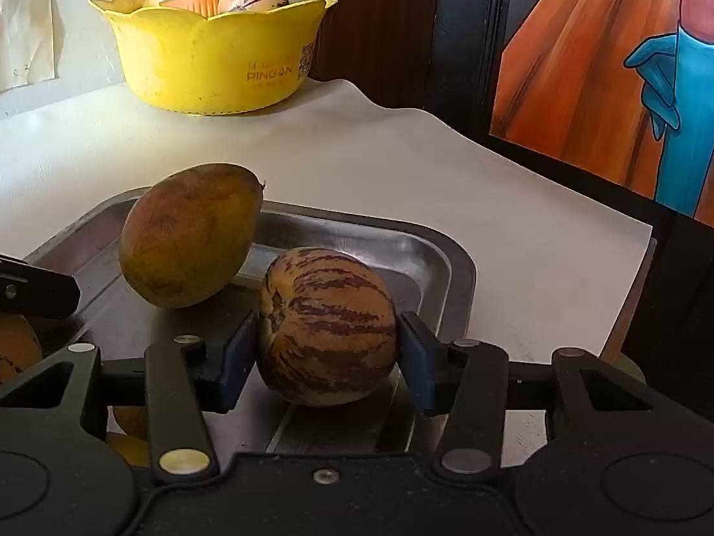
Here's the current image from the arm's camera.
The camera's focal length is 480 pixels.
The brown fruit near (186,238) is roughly 5 centimetres across.
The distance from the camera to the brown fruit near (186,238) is 17 centimetres.
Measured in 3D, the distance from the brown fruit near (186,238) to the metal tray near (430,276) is 10 centimetres.
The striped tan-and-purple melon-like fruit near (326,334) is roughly 4 centimetres across.
